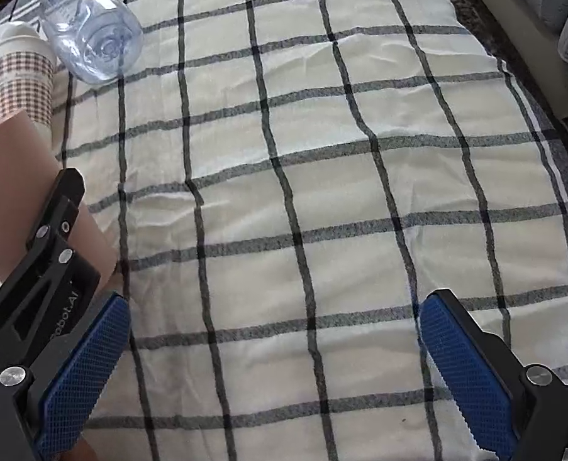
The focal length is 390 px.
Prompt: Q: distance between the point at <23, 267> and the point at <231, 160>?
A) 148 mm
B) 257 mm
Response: A

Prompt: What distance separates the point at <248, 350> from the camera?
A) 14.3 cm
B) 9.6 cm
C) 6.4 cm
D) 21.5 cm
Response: D

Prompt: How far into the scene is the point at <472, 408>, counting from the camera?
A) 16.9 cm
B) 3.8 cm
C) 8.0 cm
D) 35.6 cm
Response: C

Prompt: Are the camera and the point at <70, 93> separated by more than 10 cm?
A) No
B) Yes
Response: B

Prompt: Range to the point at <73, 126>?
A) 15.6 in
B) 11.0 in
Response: B

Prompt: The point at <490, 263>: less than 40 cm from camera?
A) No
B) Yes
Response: B

